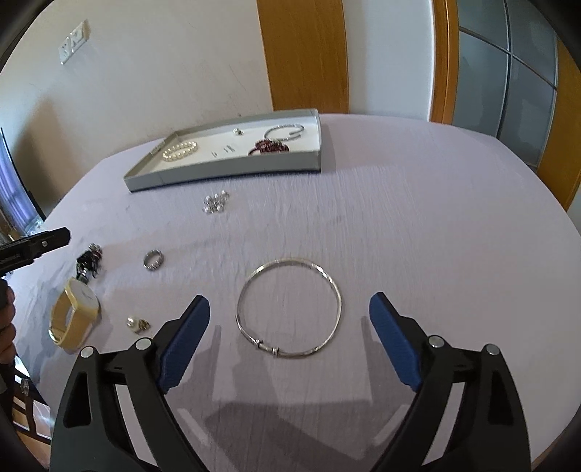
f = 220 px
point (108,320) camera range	141 millimeters
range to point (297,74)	364 millimeters
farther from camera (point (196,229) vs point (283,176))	point (283,176)
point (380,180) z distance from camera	230 millimeters
